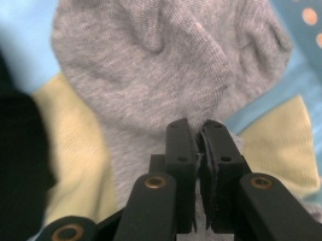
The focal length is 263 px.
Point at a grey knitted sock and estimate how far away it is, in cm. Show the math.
Location: (167, 70)
Edge pixels: (84, 100), (275, 19)
Size in the image = sqrt((275 - 84)^2 + (100 - 19)^2) = 207 px
True size ≈ 8.6 cm
Distance from the camera = focal length * true size / size in the image = 263 * 8.6 / 207 = 10.9 cm
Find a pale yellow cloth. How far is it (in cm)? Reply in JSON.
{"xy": [76, 154], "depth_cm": 13.8}
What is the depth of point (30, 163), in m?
0.13
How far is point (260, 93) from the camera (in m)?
0.14
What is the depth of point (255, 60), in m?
0.13
